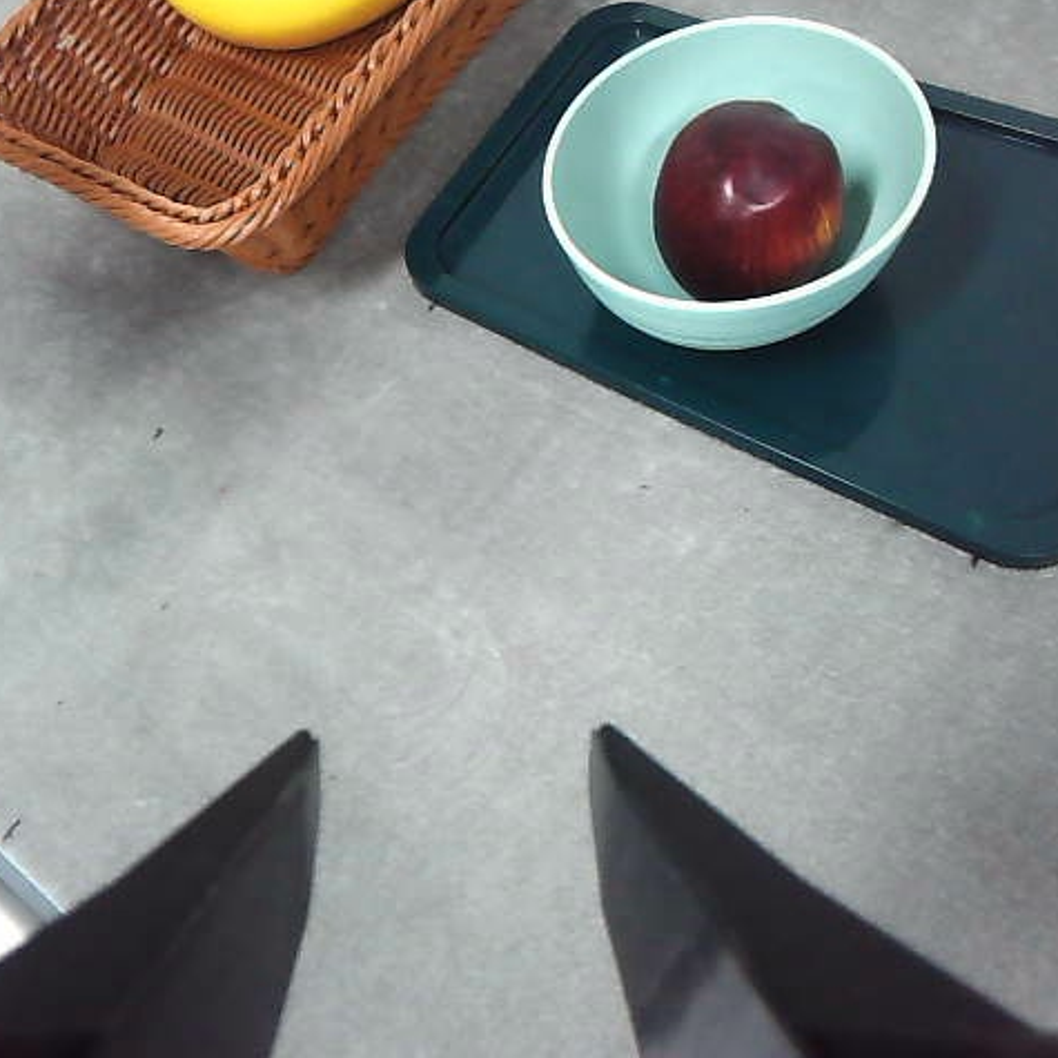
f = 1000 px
Query: Sliding the camera sideways to get the plum out of the shot quickest, which way should it move, left or right?
Result: Left.
Query: If air were blown at the plum from the outside inward toward the photo's middle, which way would the plum be pushed, left or right?
Result: Left.
